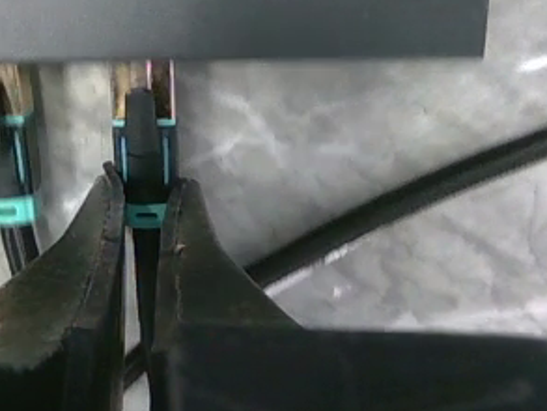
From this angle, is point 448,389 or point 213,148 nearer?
point 448,389

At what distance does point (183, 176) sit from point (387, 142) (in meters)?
0.042

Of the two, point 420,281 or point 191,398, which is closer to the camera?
point 191,398

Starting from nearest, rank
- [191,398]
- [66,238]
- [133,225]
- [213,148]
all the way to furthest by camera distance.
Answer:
1. [191,398]
2. [66,238]
3. [133,225]
4. [213,148]

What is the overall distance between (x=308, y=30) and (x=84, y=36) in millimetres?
37

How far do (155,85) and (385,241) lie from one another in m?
0.061

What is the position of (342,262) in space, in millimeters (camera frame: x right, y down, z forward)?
(14, 12, 163)

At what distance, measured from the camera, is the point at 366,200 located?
0.519 feet

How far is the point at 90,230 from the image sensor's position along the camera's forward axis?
11.0 centimetres

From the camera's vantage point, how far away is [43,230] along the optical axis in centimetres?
15.7

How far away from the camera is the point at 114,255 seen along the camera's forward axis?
10.1cm

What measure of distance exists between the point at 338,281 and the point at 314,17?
6.6 cm

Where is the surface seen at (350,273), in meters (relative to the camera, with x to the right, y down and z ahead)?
(0.016, 0.014, 0.164)

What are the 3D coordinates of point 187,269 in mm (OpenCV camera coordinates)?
(-11, 8, 96)

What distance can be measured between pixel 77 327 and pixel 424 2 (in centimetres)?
7.6

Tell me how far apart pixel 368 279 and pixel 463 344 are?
0.130 metres

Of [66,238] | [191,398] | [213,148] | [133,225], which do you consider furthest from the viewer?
[213,148]

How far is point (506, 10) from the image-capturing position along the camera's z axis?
0.144 meters

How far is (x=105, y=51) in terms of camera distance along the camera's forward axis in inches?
4.68

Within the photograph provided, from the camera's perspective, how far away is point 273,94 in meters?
0.148

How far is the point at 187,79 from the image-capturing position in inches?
5.75

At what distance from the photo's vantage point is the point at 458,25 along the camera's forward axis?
0.393 feet

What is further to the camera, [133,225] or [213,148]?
[213,148]
